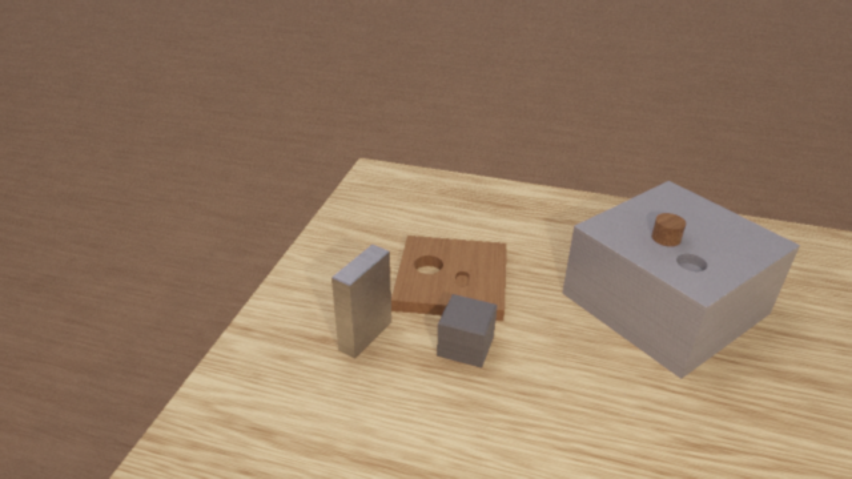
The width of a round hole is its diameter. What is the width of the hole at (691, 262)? Around 2.3 centimeters
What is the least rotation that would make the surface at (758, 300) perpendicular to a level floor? Around 0°
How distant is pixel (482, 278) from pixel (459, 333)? Around 9.5 centimeters
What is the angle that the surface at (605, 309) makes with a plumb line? Around 0°
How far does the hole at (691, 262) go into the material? Around 0.9 centimeters
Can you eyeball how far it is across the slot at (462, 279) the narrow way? Around 1.2 centimeters
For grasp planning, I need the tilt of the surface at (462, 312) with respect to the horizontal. Around 0°
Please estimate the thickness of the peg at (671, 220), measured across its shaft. Around 2.3 centimeters
